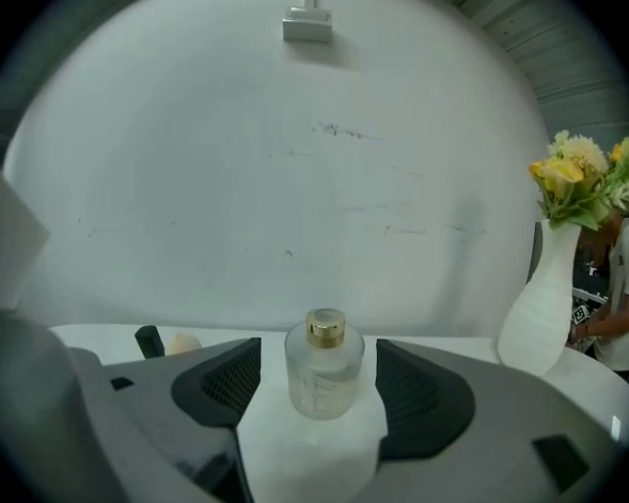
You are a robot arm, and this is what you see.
Looking through the camera, point (174, 272) is about 8.3 inches away.
The range from the camera to point (368, 302) is 10.6 inches.
The straight-line distance between point (174, 272) and point (203, 314) is 3.3 inches.
Point (443, 239) sits 10.9 inches from the camera.
Between point (393, 251) and point (423, 314), the distance is 6.9 inches.
Comparing how far point (388, 230) and point (423, 314) are from the camera, the nearer is point (388, 230).
